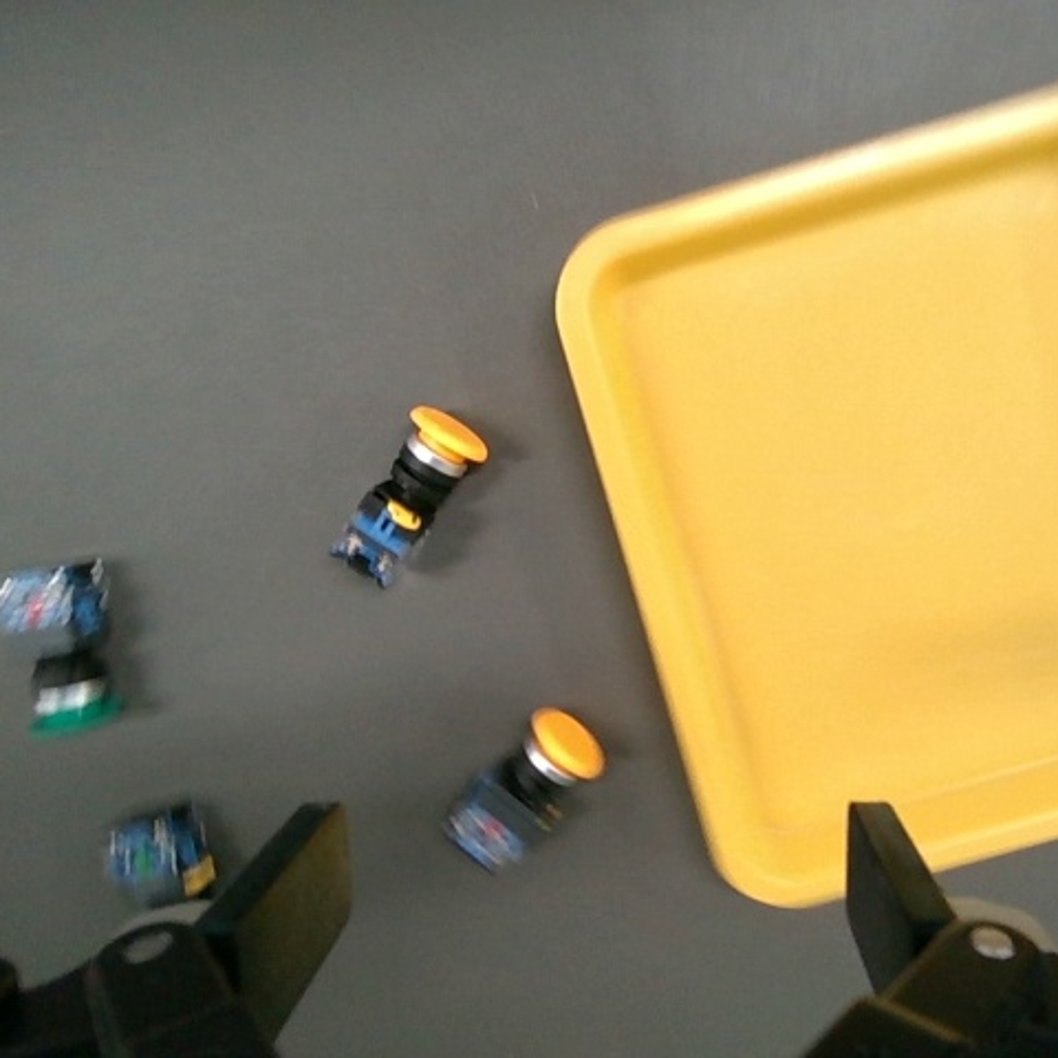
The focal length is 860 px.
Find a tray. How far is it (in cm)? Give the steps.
Position in the image: (920, 483)
Edge pixels: (839, 153), (1038, 842)
Apparent size = √((1038 − 839)² + (842 − 153)²) = 717 px
Real size ≈ 32.7 cm
Distance from the camera = focal length × real size / apparent size = 860 × 32.7 / 717 = 39.2 cm
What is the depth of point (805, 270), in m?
0.388
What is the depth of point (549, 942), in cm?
44.8
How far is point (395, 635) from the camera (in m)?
0.419
